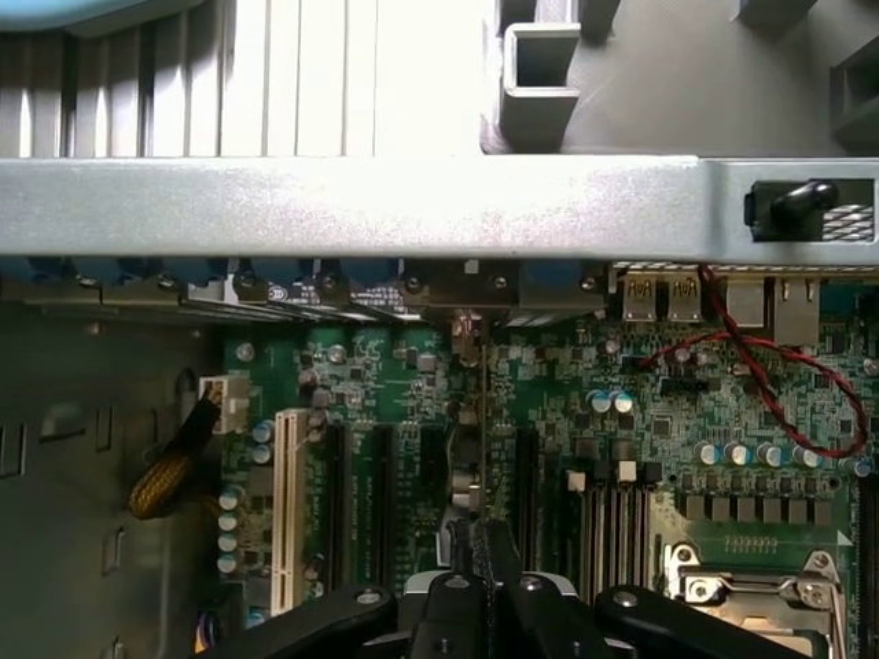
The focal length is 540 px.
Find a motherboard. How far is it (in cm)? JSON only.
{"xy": [654, 477], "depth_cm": 21.3}
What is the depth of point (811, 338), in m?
0.200
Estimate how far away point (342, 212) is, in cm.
8.7
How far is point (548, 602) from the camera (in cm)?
9.7
